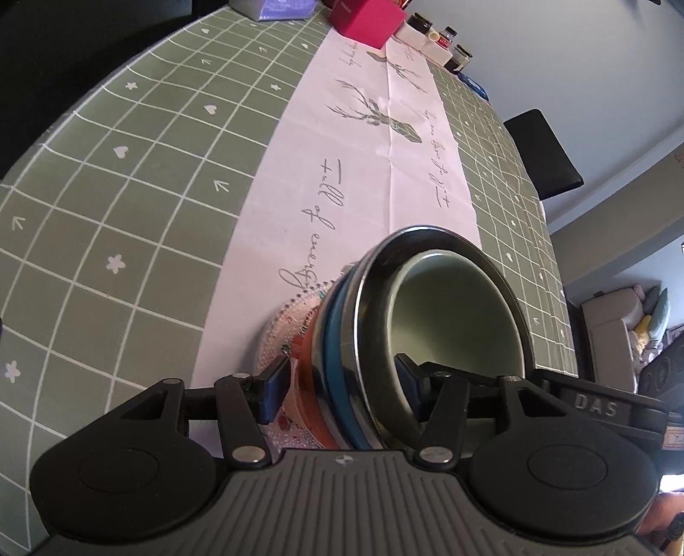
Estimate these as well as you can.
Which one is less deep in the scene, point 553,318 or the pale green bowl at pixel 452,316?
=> the pale green bowl at pixel 452,316
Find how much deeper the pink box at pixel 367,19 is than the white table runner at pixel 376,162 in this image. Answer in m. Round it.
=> 0.14 m
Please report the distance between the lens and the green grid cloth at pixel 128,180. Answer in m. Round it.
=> 0.20 m
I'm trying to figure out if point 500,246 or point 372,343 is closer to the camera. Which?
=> point 372,343
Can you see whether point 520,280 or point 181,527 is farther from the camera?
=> point 520,280
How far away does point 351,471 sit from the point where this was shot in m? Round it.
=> 0.06 m
